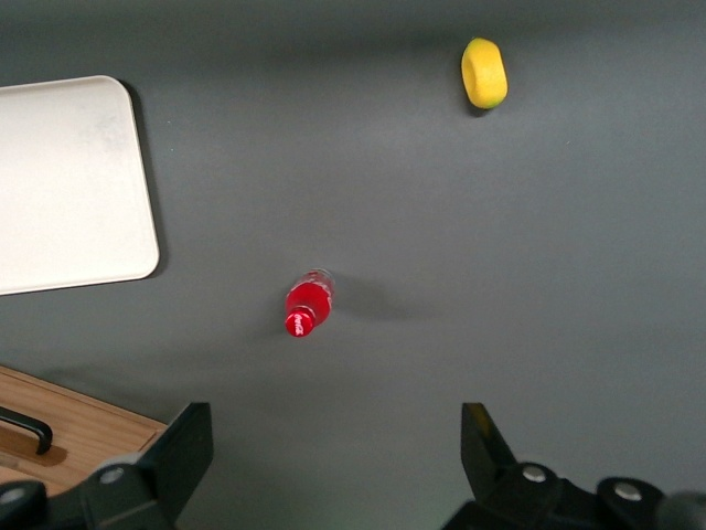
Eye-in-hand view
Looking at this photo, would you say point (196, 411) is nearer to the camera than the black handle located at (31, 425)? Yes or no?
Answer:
Yes.
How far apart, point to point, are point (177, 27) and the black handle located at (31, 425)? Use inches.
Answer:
Approximately 20.6 in.
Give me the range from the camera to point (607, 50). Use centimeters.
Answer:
Approximately 56.1 cm.
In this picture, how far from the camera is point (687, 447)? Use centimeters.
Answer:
Approximately 64.5 cm.
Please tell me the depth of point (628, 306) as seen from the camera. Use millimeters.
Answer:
Approximately 611 mm.
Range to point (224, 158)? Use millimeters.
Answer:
Approximately 574 mm.
